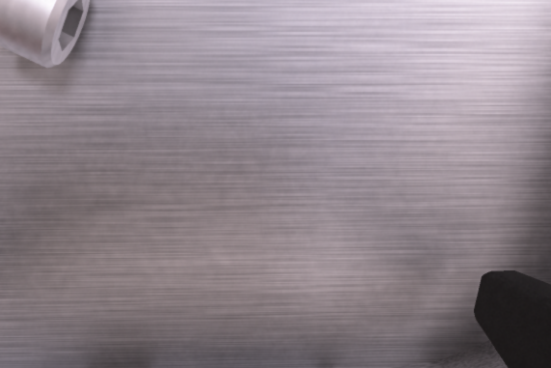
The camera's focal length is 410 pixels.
[INFO] the spot at pixel <332, 328> L/R of the gripper: right
[INFO] claw alignment to the tray @ <224, 169> (inches): 0.1 right; 1.0 up
[INFO] lens-to-tray @ <224, 169> distance (inches): 3.2
[INFO] forward gap from the gripper tips along the gripper's pointing direction to the spot at pixel <332, 328> (inches): 0.3
[INFO] the spot at pixel <100, 162> forward offset from the jaw tips along the gripper's pointing direction (inches): 0.3
[INFO] the spot at pixel <100, 162> lateral side relative to the gripper: left
[INFO] Up/down (gripper camera) from the gripper axis to the spot at pixel <332, 328>: down
